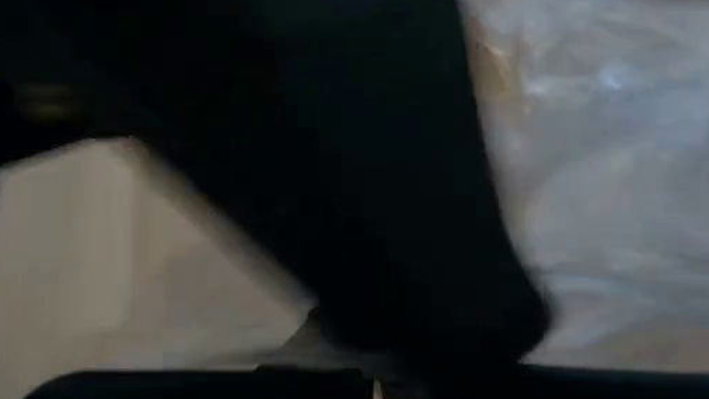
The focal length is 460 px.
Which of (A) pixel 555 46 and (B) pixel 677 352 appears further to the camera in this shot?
(A) pixel 555 46

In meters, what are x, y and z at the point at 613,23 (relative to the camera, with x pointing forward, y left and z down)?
(0.311, -0.169, -0.116)

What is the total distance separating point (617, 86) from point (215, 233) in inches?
10.54

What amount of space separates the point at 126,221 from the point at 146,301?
0.060 meters

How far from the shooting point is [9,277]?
11.62 inches

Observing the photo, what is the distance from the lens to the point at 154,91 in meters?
0.035

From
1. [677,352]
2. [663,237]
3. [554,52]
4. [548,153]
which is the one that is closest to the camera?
[677,352]

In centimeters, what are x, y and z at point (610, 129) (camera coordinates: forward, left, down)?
(28.0, -15.1, -4.2)

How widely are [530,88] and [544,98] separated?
11 mm

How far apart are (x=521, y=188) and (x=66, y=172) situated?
0.317 m

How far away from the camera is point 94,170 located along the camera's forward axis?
322 mm

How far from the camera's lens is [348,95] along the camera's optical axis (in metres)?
0.042

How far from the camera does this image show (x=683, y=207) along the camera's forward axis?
256 mm

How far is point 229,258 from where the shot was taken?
279 millimetres

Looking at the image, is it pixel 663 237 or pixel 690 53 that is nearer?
pixel 663 237

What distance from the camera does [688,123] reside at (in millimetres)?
275

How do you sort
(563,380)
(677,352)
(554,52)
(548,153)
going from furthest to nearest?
(554,52), (548,153), (677,352), (563,380)

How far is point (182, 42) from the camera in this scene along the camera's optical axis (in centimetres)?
3.5

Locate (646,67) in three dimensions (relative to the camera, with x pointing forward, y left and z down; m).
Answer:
(0.294, -0.180, -0.082)

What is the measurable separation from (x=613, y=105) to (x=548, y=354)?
156 mm

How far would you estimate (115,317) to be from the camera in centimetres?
27.3

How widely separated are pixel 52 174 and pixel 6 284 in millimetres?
85

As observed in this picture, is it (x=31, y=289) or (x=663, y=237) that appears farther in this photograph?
(x=31, y=289)
